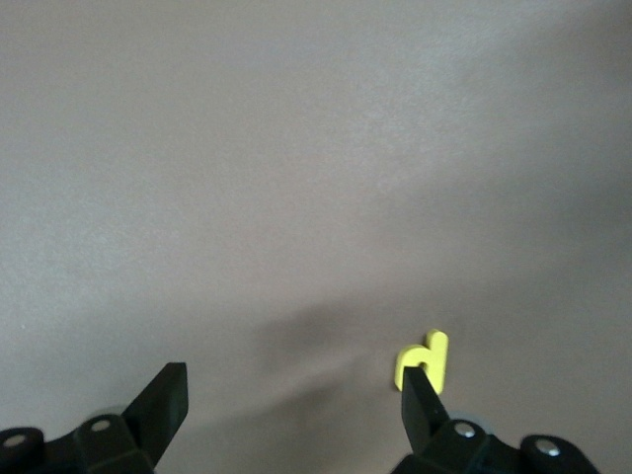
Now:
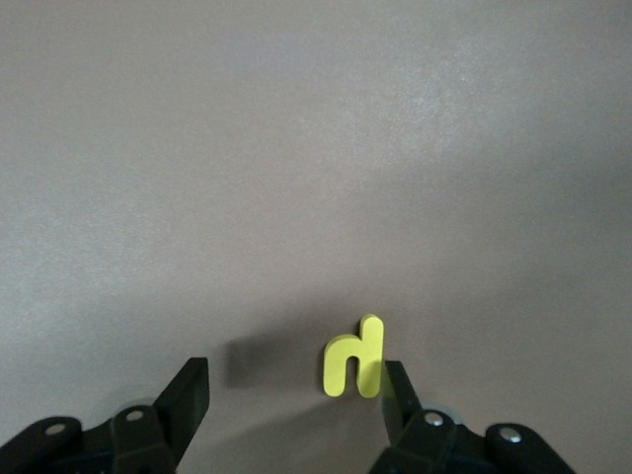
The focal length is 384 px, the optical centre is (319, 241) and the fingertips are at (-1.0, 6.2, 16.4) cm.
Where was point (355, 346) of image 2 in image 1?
[425, 354]
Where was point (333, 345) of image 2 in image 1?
[408, 352]
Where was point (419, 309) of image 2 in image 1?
[474, 326]
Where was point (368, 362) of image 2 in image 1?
[435, 367]
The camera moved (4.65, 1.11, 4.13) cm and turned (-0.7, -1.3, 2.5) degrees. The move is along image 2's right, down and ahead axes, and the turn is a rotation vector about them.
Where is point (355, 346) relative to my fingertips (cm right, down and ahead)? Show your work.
In image 1: (425, 354)
Lens distortion: small
With the camera's turn undone = (425, 354) rotated by (0.7, 1.3, -2.5) degrees = (439, 345)
Parallax in x = 439 − 355 = 84 px
Pixels from centre = 439 − 319 = 120 px
Depth = (focal length × move right − pixels from centre × move ahead) ÷ parallax = (384 × 4.65 − 120 × 4.13) ÷ 84 = (1785.6 − 495.6) ÷ 84 = 1290 ÷ 84 = 15.4 cm
Right of the camera = (x − centre x) × depth ÷ focal length = (355 − 319) × 15.4 ÷ 384 = 1.4 cm
Down from the camera = (y − centre y) × depth ÷ focal length = (346 − 241) × 15.4 ÷ 384 = 4.2 cm
From the fingertips = (right, down, depth) − fingertips = (1.4, 4.2, 15.4) − (-1.0, 6.2, 16.4) = (2.4, -2.0, -1.0) cm
Between the fingers? no
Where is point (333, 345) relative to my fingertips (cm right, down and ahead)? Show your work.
In image 1: (408, 352)
Lens distortion: small
With the camera's turn undone = (408, 352) rotated by (0.7, 1.3, -2.5) degrees = (422, 343)
Parallax in x = 422 − 333 = 89 px
Pixels from centre = 422 − 319 = 103 px
Depth = (focal length × move right − pixels from centre × move ahead) ÷ parallax = (384 × 4.65 − 103 × 4.13) ÷ 89 = (1785.6 − 425.39) ÷ 89 = 1360.21 ÷ 89 = 15.3 cm
Right of the camera = (x − centre x) × depth ÷ focal length = (333 − 319) × 15.3 ÷ 384 = 0.6 cm
Down from the camera = (y − centre y) × depth ÷ focal length = (345 − 241) × 15.3 ÷ 384 = 4.1 cm
From the fingertips = (right, down, depth) − fingertips = (0.6, 4.1, 15.3) − (-1.0, 6.2, 16.4) = (1.6, -2.1, -1.1) cm
Between the fingers? no
